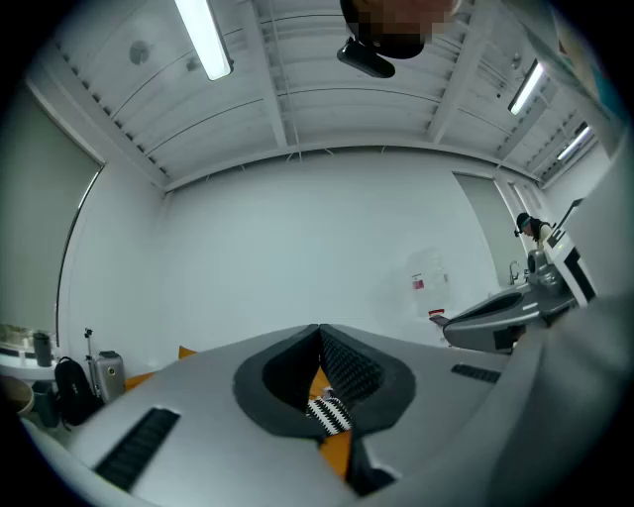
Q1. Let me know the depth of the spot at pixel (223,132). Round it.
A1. About 113 centimetres.

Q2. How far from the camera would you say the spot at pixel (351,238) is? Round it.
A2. Somewhere near 116 centimetres.

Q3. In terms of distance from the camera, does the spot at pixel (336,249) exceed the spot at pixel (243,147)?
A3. No

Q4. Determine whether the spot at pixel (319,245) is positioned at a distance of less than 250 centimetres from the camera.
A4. Yes

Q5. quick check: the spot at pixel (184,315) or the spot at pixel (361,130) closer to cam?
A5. Should be the spot at pixel (184,315).

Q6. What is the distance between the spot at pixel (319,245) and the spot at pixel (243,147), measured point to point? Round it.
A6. Somewhere around 140 centimetres.

